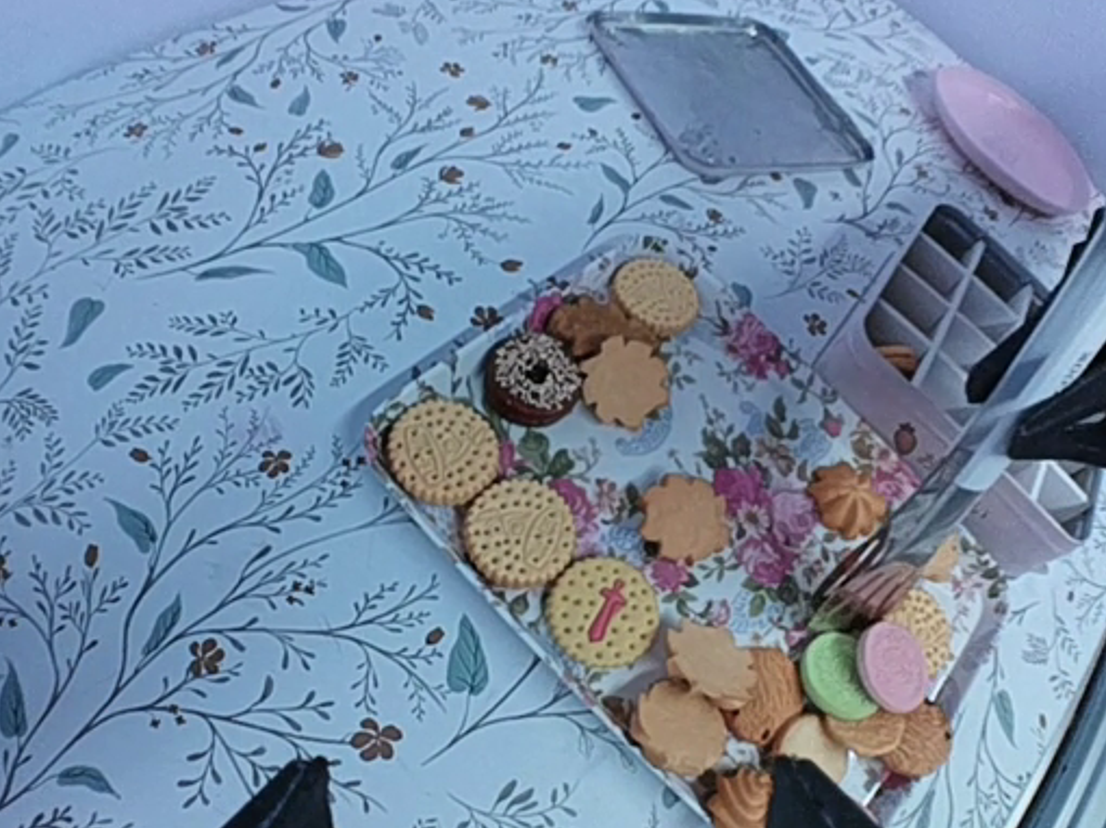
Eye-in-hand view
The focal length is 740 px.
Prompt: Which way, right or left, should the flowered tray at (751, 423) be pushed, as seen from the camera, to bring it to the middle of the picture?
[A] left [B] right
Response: A

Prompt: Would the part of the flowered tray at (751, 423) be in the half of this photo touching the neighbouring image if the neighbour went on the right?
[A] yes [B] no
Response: A

